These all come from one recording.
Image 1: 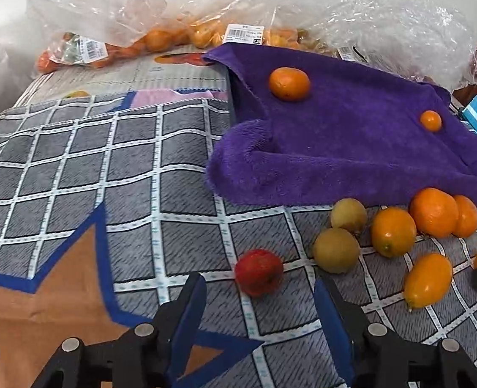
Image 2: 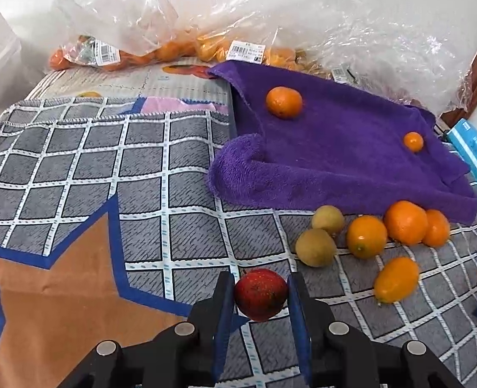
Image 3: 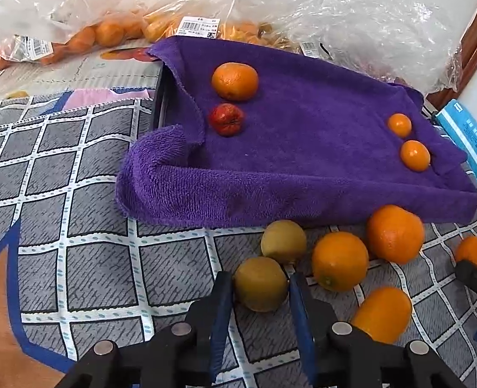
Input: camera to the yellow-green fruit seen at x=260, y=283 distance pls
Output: Roughly 0.111 m.
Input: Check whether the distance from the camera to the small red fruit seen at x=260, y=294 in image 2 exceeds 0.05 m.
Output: Yes.
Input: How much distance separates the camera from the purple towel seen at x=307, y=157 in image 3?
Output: Roughly 0.200 m.
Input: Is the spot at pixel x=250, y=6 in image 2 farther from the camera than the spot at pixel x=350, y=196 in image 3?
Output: Yes.
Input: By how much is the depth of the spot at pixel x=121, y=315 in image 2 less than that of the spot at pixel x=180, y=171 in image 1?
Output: 0.045 m.
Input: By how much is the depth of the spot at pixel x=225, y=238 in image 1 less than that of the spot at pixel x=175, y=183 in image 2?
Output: 0.041 m.
